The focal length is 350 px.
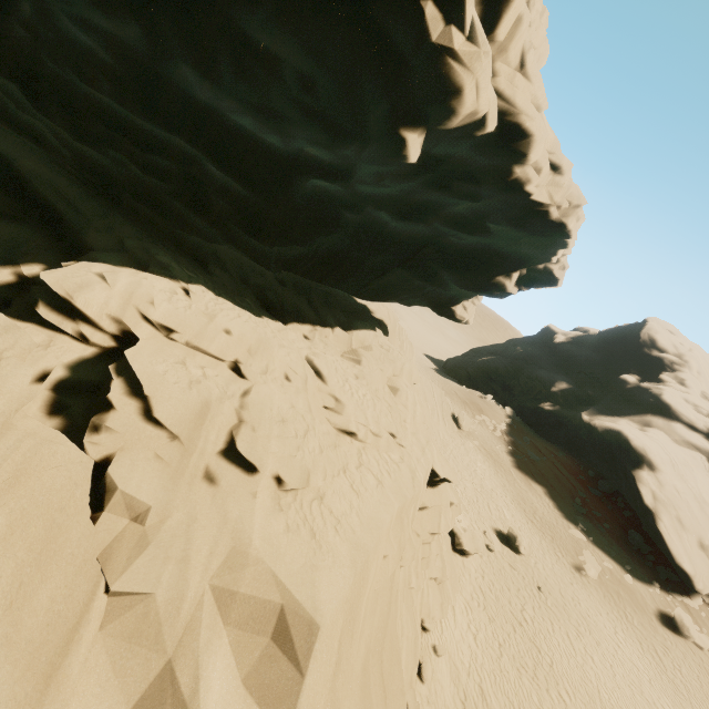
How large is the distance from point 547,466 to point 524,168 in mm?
30646

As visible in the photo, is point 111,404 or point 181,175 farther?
point 181,175

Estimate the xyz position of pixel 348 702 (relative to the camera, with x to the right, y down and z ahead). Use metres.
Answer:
(-0.10, 5.53, 5.63)

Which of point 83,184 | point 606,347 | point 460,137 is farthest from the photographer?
point 606,347

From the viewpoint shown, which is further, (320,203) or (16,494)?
(320,203)

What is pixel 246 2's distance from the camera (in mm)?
5035

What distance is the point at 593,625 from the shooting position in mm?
18531

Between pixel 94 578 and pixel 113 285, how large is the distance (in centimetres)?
574

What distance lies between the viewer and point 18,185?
8.73m

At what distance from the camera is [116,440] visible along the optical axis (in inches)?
223

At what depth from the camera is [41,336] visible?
6777 mm

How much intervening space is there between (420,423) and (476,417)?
26886mm

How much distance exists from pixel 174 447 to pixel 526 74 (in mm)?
10706

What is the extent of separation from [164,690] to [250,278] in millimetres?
12892

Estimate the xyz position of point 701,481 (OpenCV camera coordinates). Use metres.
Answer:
(28.12, 10.27, 28.70)

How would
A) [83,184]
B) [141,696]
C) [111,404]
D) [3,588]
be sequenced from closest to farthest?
[3,588]
[141,696]
[111,404]
[83,184]

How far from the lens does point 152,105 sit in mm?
6727

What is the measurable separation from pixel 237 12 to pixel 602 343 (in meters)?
55.3

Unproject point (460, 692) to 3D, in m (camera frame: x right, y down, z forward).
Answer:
(3.39, 10.84, 11.36)

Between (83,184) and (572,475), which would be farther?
(572,475)

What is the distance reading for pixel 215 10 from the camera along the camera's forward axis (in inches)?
207

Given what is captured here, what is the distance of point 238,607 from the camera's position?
15.8ft

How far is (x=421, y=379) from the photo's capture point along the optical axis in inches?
1272
